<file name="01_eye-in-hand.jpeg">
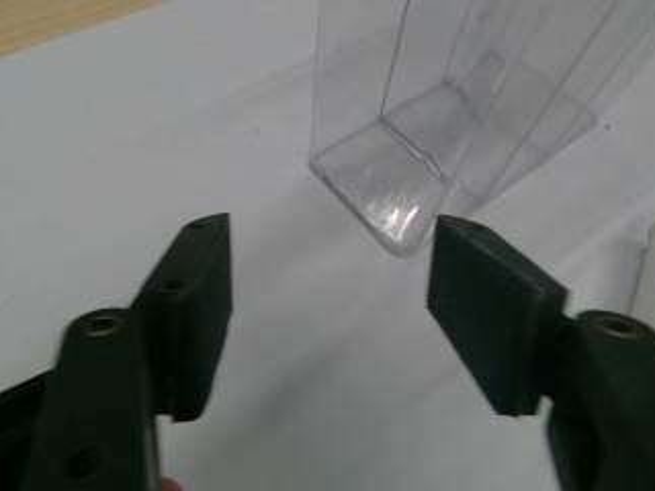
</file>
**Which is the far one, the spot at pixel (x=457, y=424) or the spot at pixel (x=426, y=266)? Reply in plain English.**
My answer is the spot at pixel (x=426, y=266).

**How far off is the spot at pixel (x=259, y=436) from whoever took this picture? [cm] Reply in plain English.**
13.1 cm, roughly.

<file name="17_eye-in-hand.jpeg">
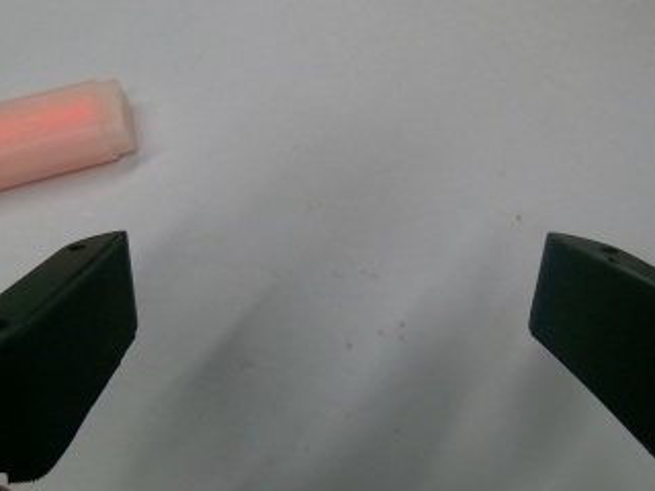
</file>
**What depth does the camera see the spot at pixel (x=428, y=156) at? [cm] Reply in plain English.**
Roughly 14.4 cm from the viewpoint.

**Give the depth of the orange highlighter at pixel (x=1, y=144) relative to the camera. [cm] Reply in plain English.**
I'd say 12.8 cm.

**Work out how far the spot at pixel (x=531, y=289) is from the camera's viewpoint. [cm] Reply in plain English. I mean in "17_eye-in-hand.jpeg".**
Approximately 12.8 cm.

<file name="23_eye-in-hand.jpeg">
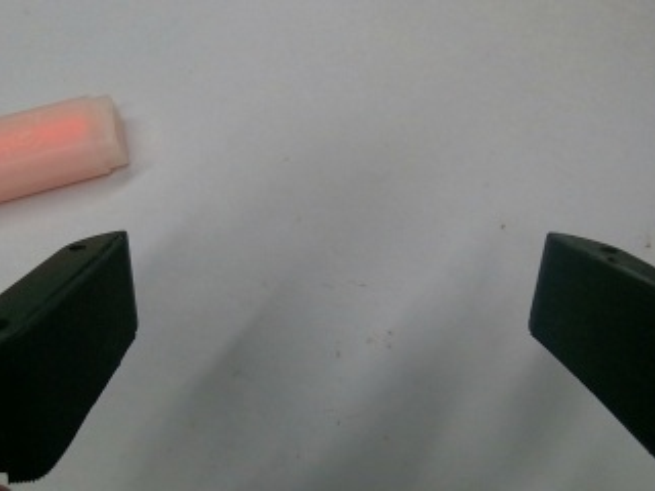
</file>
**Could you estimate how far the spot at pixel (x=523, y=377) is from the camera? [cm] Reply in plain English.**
Maybe 12.2 cm.

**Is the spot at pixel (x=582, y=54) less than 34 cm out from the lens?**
yep

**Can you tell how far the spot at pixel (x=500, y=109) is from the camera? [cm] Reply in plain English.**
Around 15.7 cm.

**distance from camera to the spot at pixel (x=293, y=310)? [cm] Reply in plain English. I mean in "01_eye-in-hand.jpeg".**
It's roughly 15.2 cm from the lens.

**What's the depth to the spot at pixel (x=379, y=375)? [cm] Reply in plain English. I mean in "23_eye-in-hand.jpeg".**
I'd estimate 12.1 cm.

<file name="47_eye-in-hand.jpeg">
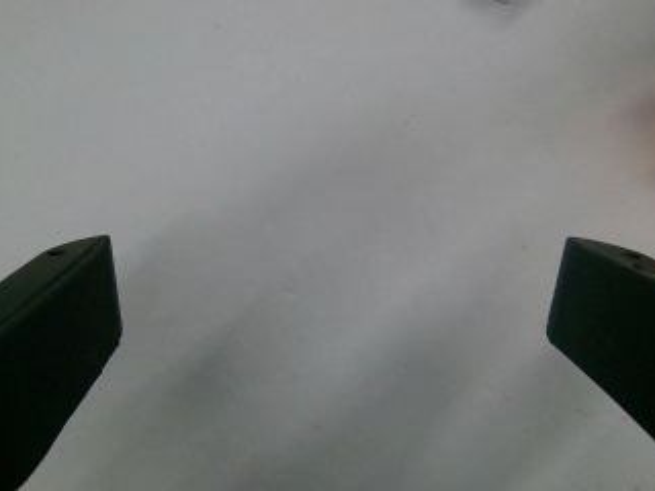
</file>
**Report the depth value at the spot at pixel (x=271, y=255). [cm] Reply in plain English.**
About 13.0 cm from the camera.

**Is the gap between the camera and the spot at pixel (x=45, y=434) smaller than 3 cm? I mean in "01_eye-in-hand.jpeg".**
nope

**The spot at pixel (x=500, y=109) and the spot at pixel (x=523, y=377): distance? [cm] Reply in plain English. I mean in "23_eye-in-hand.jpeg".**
Estimated: 9.0 cm.

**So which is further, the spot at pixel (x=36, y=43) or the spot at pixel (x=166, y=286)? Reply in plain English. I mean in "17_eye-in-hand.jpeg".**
Looks like the spot at pixel (x=36, y=43).

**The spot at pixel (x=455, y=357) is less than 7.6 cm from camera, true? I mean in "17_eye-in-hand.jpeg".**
nope

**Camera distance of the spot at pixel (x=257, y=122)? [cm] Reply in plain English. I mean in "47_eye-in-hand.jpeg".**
I'd say 14.7 cm.

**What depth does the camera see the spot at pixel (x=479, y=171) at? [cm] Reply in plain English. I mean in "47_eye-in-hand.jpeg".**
I'd estimate 14.3 cm.

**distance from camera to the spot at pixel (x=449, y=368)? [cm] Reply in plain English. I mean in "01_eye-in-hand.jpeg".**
Looks like 14.6 cm.

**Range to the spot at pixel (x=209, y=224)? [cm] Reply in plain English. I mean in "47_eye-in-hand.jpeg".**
The camera is 13.3 cm from the spot at pixel (x=209, y=224).

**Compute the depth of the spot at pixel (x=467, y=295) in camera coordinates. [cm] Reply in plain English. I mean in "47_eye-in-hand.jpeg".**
Estimated at 12.8 cm.

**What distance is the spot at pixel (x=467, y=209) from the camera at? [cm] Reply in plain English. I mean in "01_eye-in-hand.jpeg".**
The depth is 17.9 cm.

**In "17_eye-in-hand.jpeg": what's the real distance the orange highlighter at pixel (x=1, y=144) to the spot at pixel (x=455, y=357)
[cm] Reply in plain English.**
14.6 cm or so.

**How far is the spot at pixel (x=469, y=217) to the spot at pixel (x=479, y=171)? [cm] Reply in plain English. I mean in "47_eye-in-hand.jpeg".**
About 1.7 cm.

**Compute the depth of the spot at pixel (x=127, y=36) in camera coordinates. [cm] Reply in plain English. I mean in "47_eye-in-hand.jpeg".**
The camera is 15.9 cm from the spot at pixel (x=127, y=36).

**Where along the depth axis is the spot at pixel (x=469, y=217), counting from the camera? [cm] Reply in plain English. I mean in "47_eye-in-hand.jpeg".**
The depth is 13.7 cm.

